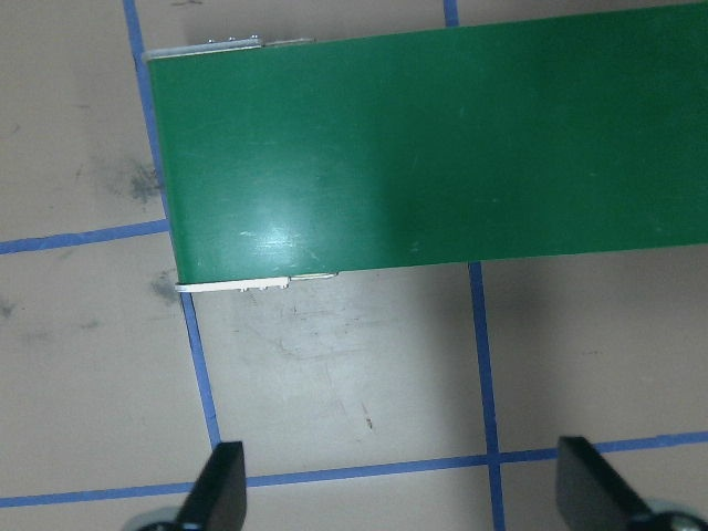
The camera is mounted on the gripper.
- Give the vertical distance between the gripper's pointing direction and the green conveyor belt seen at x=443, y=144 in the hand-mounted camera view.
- up: 0.119 m
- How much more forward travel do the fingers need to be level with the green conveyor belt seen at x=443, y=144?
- 0.190 m
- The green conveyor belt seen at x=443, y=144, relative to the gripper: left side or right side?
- right
